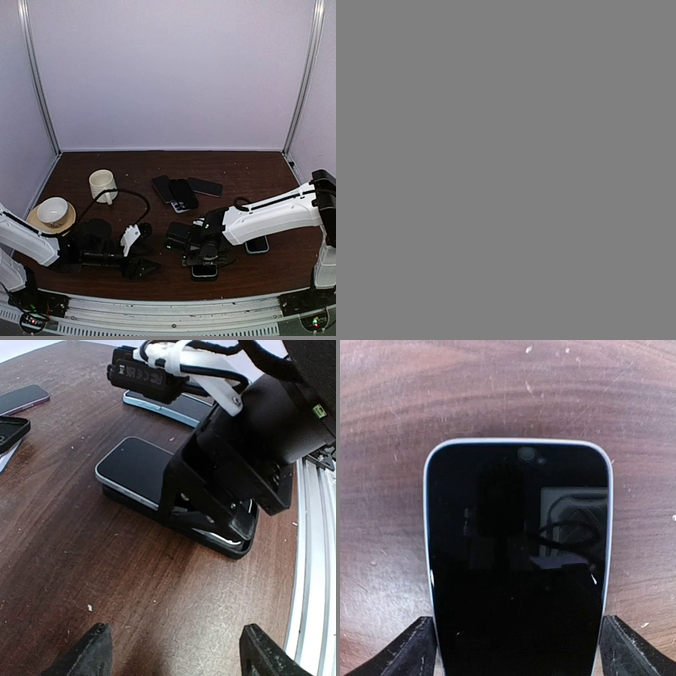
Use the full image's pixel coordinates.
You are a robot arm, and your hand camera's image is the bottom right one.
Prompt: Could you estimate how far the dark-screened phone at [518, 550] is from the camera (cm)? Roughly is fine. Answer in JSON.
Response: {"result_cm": 9}

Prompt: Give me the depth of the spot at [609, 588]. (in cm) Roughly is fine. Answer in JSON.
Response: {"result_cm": 11}

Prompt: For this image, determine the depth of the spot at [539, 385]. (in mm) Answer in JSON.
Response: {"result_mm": 108}

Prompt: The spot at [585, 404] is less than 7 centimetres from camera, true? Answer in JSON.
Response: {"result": false}

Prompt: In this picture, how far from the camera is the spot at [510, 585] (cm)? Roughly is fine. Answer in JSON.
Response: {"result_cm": 9}

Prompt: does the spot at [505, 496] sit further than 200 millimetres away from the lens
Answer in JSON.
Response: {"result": false}

